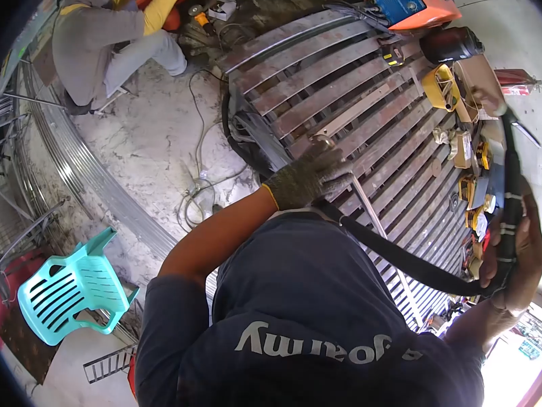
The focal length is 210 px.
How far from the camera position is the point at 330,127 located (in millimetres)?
532

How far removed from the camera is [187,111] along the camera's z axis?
1.187 m

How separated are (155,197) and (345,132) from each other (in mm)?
1281

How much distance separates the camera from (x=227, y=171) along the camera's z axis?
1366 mm

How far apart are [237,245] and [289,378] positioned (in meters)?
0.285

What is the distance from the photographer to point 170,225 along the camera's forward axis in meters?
1.352

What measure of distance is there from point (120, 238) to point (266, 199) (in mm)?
1427

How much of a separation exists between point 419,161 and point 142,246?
70.16 inches

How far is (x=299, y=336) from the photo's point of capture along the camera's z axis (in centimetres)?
22.4

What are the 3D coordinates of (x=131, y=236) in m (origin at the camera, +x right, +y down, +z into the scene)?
(-1.069, 0.239, 1.320)

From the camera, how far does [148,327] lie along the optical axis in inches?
8.64

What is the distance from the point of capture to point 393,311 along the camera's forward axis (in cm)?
24.6

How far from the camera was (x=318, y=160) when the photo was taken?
41.7cm

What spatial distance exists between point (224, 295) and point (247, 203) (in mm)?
193

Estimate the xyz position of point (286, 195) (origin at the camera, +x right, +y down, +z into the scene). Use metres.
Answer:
(0.032, -0.017, 0.434)

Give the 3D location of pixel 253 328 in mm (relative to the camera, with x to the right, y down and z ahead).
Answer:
(-25, 156, 228)

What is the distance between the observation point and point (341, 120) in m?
0.533

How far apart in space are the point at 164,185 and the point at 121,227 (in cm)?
49.6
